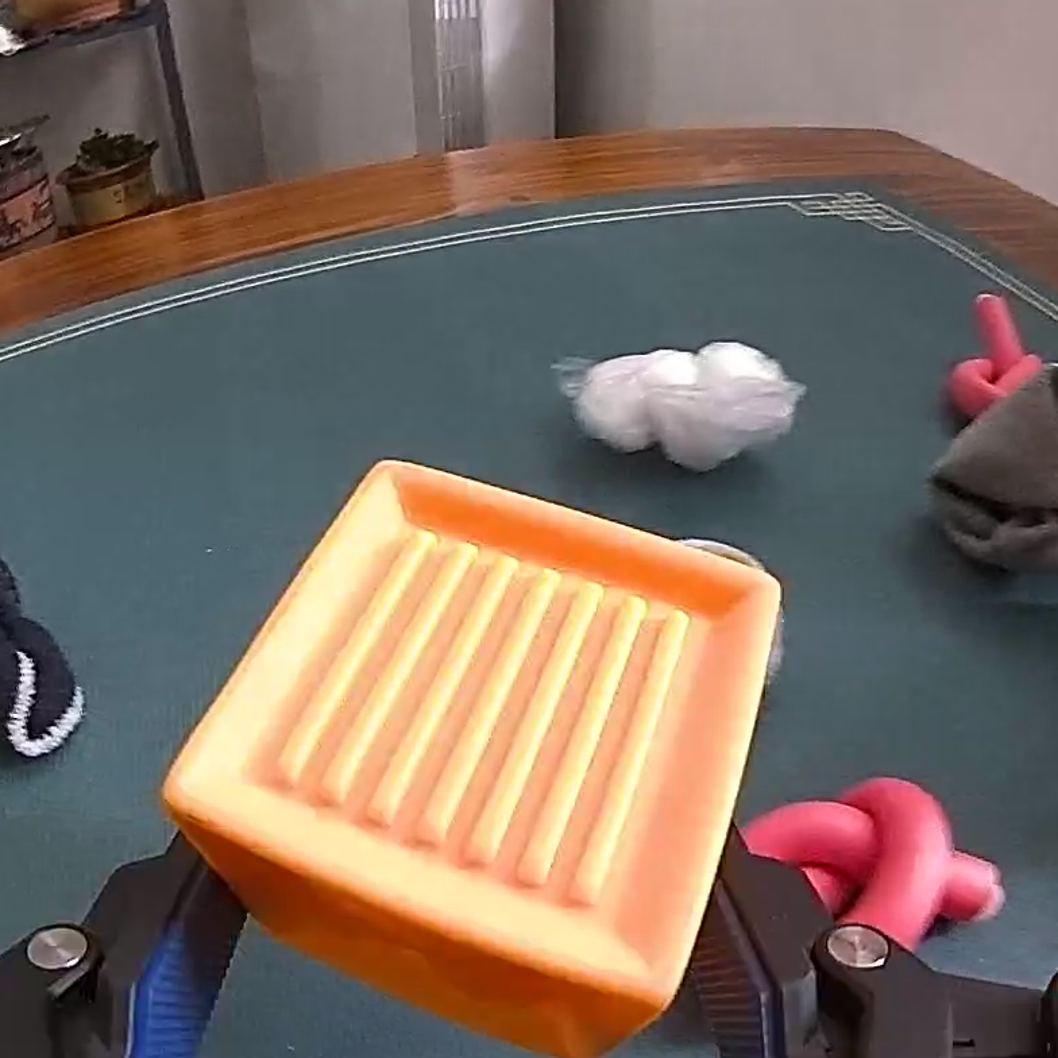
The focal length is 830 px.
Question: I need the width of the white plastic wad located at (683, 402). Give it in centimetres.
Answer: 4.3 cm

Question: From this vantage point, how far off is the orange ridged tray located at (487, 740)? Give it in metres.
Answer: It's about 0.083 m away.

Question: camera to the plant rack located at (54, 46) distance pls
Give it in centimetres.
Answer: Somewhere near 102.2 cm.

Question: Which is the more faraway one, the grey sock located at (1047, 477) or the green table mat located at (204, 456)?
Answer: The green table mat is more distant.

